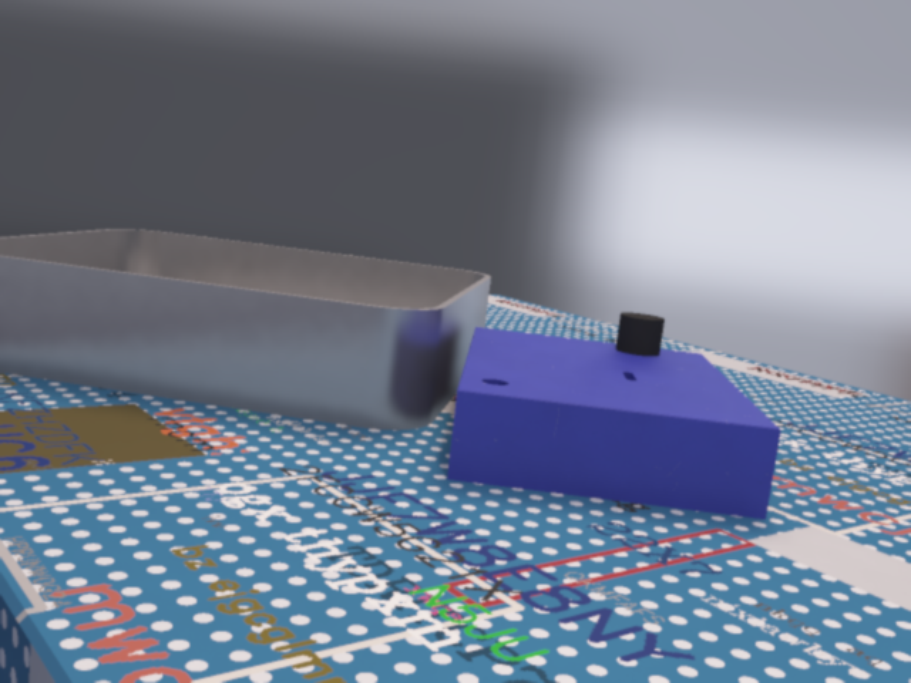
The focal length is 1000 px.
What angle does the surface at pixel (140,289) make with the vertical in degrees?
0 deg.
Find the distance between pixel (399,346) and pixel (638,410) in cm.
11.2 centimeters.
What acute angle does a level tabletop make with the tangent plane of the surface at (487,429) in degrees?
90 deg.
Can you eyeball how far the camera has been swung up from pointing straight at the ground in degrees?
80 deg.
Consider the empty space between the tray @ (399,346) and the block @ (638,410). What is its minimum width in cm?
0.4 centimeters.
